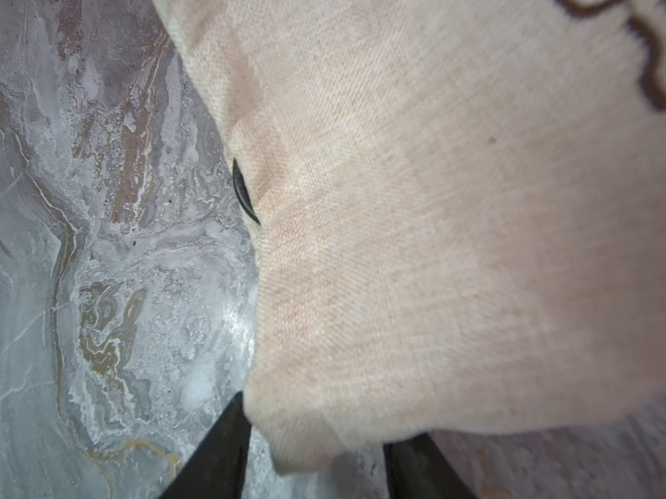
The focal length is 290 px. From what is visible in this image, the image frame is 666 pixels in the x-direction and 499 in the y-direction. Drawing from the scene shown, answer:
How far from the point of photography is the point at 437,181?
0.249 feet

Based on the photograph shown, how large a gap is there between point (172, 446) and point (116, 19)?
0.268 meters

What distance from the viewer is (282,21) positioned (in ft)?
0.315

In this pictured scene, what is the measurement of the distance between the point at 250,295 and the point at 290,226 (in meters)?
0.053

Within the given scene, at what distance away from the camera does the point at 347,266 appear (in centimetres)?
8.1

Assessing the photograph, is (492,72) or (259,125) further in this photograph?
(259,125)

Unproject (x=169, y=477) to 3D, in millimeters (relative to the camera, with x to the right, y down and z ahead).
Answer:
(-74, 96, 125)

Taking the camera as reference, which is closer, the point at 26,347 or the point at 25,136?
the point at 26,347

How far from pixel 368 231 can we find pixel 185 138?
0.448 ft

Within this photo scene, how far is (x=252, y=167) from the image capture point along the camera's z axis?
99 millimetres

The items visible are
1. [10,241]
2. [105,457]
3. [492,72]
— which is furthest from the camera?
[10,241]

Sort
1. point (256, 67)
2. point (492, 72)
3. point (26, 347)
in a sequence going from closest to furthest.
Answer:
point (492, 72)
point (256, 67)
point (26, 347)

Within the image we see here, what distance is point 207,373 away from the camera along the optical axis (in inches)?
5.11

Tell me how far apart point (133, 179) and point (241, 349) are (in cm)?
12.0

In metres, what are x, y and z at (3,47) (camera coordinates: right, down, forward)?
(-0.299, -0.171, 0.234)

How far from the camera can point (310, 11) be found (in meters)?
0.094

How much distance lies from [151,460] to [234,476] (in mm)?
82

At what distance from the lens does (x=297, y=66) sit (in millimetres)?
95

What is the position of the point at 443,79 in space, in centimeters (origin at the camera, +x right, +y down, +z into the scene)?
(3.0, -4.3, 8.0)

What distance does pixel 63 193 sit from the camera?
0.177 meters

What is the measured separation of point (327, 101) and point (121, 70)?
187mm

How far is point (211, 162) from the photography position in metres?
0.151

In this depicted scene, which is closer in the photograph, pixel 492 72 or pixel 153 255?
pixel 492 72
